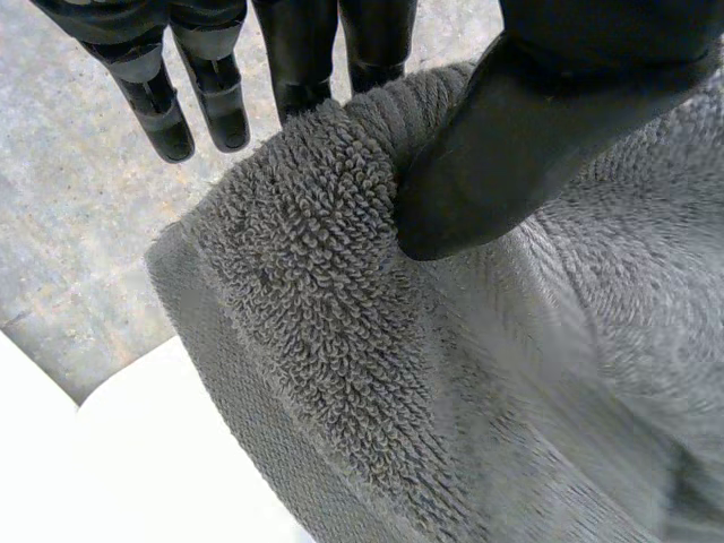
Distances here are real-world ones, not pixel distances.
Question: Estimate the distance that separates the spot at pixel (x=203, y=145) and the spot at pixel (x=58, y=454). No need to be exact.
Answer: 42 cm

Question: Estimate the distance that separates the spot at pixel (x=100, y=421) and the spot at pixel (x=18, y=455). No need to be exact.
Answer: 9 cm

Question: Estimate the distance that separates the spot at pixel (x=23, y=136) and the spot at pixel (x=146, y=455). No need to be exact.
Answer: 40 cm

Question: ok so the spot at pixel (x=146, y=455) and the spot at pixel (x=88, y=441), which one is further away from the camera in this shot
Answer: the spot at pixel (x=88, y=441)

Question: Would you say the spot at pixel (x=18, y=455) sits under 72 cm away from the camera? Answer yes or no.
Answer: yes

